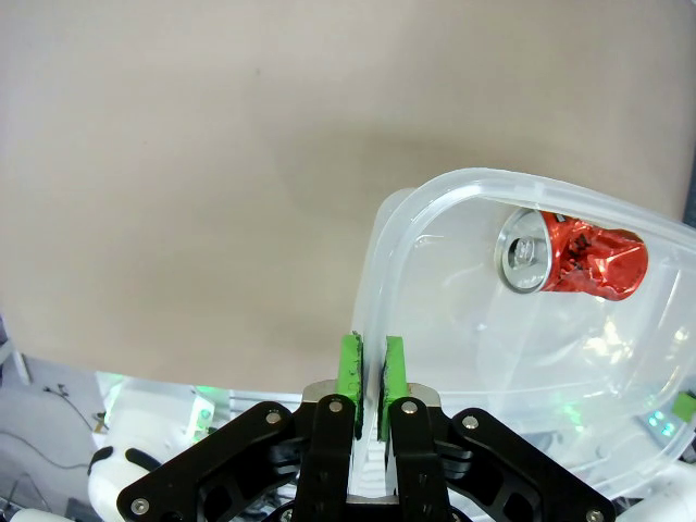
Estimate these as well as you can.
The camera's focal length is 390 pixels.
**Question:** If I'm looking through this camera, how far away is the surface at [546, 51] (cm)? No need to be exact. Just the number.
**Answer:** 31

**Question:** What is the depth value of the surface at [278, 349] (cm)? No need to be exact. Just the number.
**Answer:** 41

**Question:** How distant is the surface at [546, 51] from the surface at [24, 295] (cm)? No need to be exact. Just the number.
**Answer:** 63

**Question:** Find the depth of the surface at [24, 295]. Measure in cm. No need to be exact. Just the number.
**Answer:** 36

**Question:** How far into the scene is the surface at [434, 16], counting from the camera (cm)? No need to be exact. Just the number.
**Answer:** 30

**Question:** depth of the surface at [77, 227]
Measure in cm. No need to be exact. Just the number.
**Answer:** 34

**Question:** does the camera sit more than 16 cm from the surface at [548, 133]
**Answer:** Yes.

